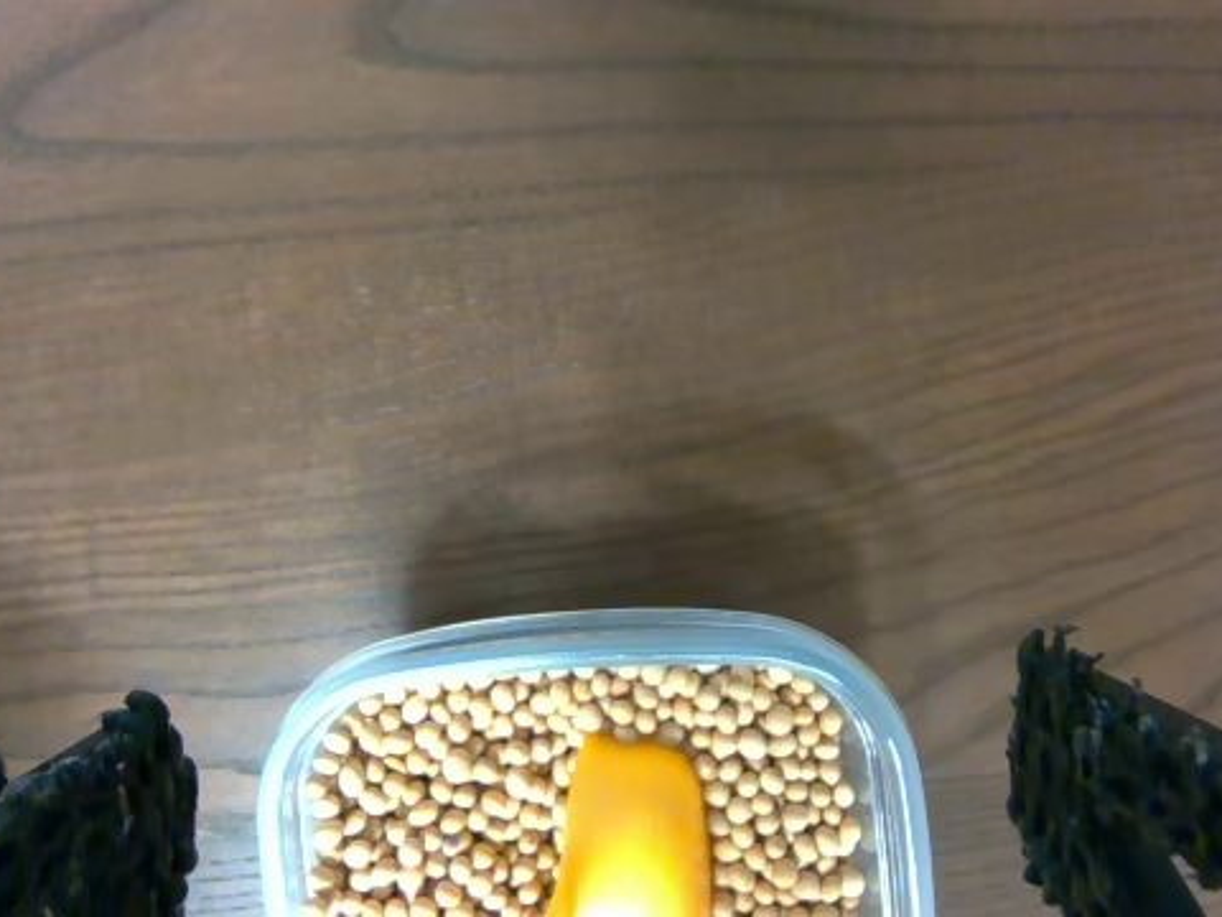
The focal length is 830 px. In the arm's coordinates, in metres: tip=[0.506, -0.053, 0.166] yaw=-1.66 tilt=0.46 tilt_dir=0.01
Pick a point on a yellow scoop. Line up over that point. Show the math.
Yellow scoop: pixel (637, 829)
Spot straight below the gripper: (593, 609)
Offset right in the picture ≈ 0.010 m
Offset up in the picture ≈ -0.049 m
Picture right, in the arm's axes = (cos(yaw), sin(yaw)) = (cos(-1.66), sin(-1.66)) = (-0.089, -0.996)
Picture up, in the arm's axes = (-sin(yaw), cos(yaw)) = (0.996, -0.089)
Move = offset right × picture right + offset up × picture up = 0.010 × (-0.089, -0.996) + (-0.049) × (0.996, -0.089) = (-0.050, -0.006) m
Target = tip + move = (0.506, -0.053) + (-0.050, -0.006) = (0.456, -0.059) m
Distance to move = √((-0.050)² + (-0.006)²) = 0.050 m
Lined up before moving (within 0.02 m)? 0.050 ≥ 0.02, so no
